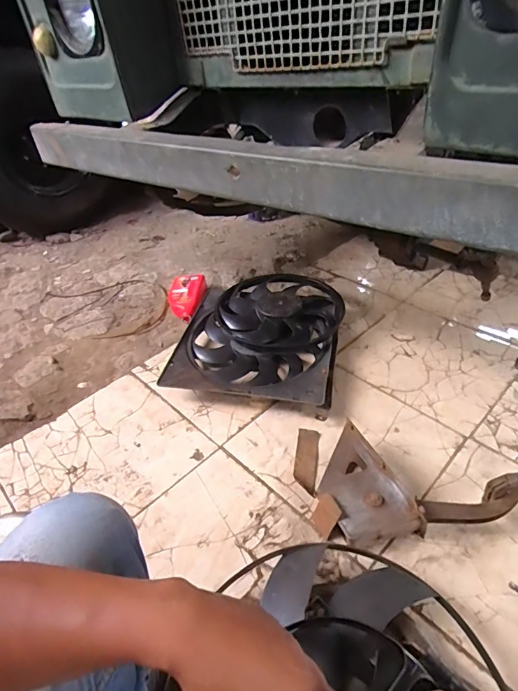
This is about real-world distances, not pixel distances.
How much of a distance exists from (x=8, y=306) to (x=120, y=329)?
0.42 m

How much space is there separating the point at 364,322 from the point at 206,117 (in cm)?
73.4

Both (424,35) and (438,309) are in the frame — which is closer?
(424,35)

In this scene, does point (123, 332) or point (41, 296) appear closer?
point (123, 332)

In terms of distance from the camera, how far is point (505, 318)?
1.23m

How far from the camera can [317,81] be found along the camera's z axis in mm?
896

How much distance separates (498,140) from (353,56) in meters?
0.37

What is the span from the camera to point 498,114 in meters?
0.59

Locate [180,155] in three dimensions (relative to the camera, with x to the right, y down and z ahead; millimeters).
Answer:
(-167, -404, 878)

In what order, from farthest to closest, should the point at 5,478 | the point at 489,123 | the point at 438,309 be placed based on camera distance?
the point at 438,309, the point at 5,478, the point at 489,123

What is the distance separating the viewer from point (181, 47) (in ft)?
3.28

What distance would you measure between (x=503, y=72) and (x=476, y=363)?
2.420 ft

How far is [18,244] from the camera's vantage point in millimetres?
1740

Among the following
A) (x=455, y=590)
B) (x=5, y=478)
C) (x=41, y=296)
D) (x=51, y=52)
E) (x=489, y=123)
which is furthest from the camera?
(x=41, y=296)

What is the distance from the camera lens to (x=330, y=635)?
58.8 cm

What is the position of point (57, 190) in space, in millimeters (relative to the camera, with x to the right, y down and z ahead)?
(-828, -636, 1702)

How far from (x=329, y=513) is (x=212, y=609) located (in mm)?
534

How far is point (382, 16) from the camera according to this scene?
73.3cm

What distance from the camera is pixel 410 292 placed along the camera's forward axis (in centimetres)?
139.0

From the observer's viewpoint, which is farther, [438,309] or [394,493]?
[438,309]

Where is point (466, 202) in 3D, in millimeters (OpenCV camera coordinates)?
(295, -203, 588)

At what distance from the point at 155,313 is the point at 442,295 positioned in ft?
3.14

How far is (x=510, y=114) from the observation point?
0.58m
